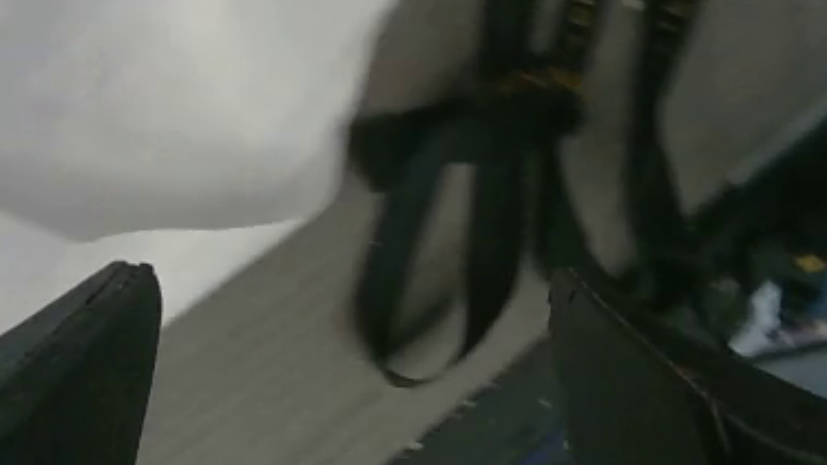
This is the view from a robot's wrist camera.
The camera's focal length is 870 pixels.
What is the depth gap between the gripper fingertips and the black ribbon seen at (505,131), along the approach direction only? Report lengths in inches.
around 5.9 inches
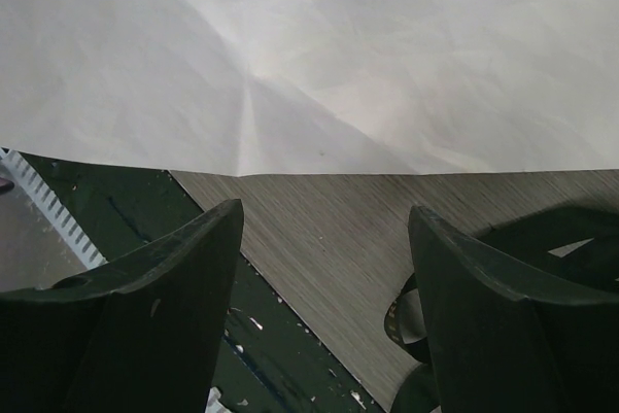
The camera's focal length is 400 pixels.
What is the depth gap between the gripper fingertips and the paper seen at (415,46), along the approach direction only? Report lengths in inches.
around 5.9 inches
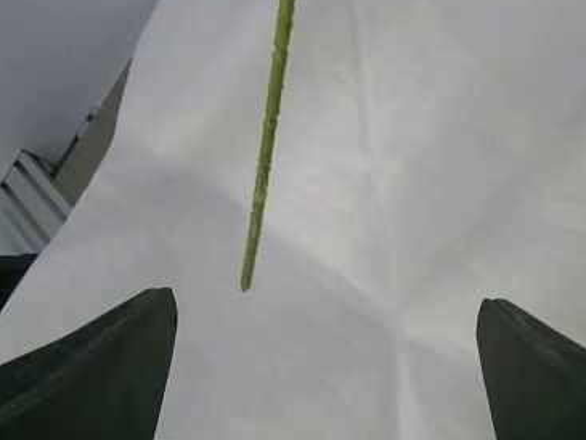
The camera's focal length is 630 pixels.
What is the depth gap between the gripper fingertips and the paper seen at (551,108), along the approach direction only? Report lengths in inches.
around 9.7 inches
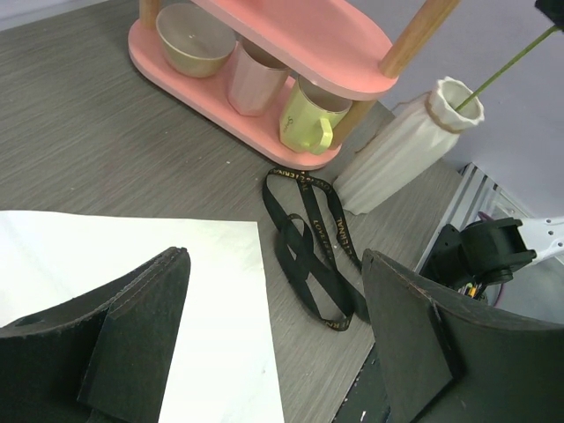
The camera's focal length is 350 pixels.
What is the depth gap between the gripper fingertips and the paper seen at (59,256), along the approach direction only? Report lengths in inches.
around 5.3 inches
